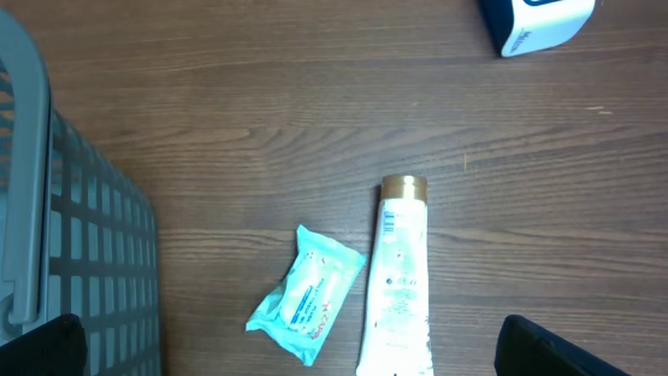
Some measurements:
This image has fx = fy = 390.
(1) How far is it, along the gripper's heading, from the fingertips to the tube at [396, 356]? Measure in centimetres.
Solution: 20.6 cm
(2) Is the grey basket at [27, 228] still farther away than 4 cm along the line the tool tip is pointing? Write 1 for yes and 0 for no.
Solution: 1
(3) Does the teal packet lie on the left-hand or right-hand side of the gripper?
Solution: right
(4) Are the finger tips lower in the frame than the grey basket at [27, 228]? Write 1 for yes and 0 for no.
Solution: 1
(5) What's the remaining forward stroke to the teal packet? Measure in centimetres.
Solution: 23.6 cm
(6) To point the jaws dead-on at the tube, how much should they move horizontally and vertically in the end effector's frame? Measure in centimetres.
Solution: right: 11.1 cm, down: 23.6 cm
